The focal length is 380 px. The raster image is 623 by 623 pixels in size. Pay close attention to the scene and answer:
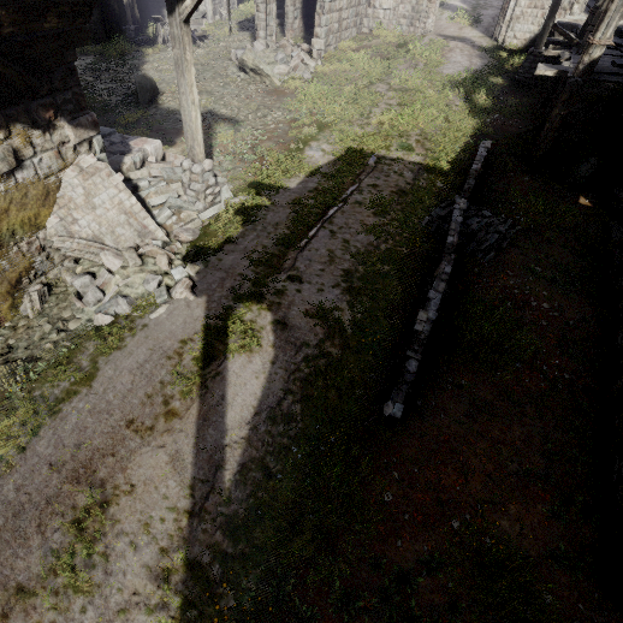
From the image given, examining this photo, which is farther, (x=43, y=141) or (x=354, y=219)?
(x=354, y=219)

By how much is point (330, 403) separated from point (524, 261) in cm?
567

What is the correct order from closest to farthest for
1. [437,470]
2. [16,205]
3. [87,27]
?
1. [437,470]
2. [16,205]
3. [87,27]

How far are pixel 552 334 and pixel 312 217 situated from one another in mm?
5600

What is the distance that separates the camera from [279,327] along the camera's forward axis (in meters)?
6.99

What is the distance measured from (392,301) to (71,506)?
605 centimetres

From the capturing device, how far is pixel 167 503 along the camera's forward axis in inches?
198

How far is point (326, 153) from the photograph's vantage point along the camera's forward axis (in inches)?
444

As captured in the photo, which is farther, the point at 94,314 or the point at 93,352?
the point at 94,314

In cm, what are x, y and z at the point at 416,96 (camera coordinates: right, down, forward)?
(394, -810, 1434)

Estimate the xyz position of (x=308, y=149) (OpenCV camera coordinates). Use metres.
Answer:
(-0.11, -4.96, 11.61)

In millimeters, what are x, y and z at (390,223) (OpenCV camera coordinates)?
(1847, -2104, 9100)

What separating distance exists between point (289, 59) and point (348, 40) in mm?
4158

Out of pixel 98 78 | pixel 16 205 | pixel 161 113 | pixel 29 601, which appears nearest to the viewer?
pixel 29 601

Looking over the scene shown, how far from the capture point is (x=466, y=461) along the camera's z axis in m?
5.67

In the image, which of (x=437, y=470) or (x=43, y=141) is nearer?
(x=437, y=470)

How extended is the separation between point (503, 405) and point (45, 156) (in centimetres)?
899

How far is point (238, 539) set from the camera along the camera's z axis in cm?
485

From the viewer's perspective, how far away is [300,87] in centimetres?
1379

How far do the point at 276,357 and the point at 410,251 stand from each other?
4.11m

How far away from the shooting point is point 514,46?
59.9ft

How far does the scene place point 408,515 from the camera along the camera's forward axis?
5.17 m

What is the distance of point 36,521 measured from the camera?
484 cm
